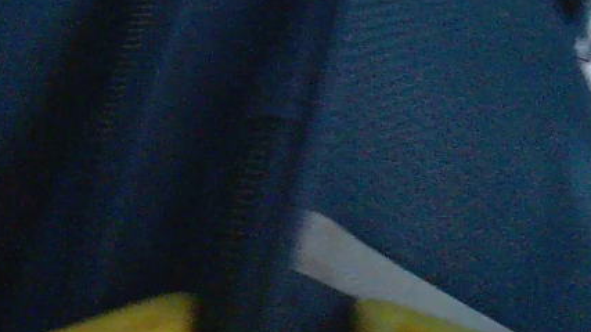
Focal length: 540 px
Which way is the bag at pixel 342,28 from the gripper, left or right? Right for the bag at pixel 342,28.
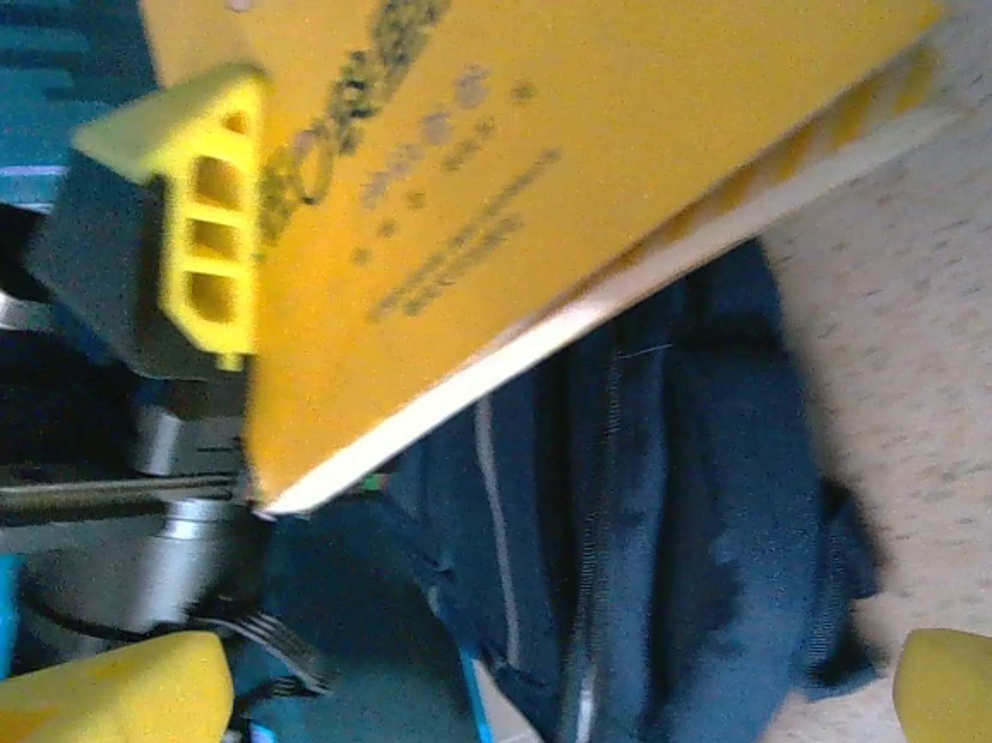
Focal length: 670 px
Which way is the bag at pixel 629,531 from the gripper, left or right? Right for the bag at pixel 629,531.
